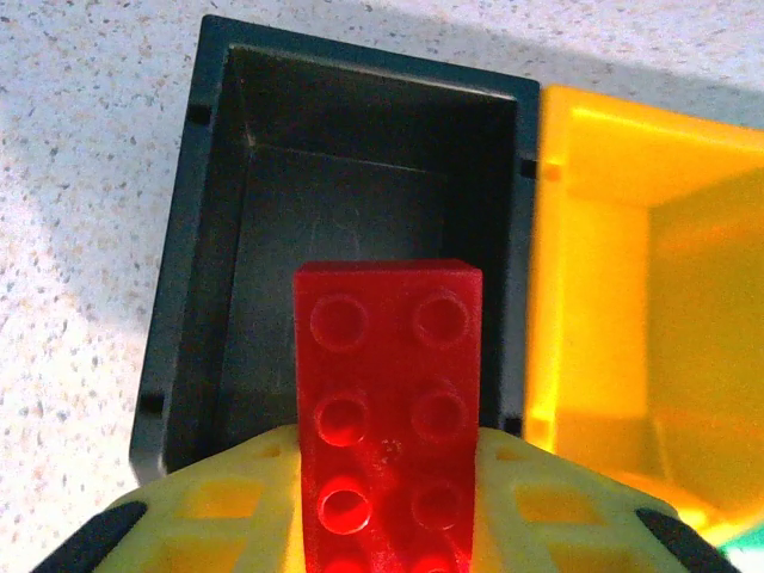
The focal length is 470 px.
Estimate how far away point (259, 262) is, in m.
0.218
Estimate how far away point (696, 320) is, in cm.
22.9
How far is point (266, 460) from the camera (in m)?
0.076
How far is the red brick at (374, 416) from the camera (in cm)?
8.4
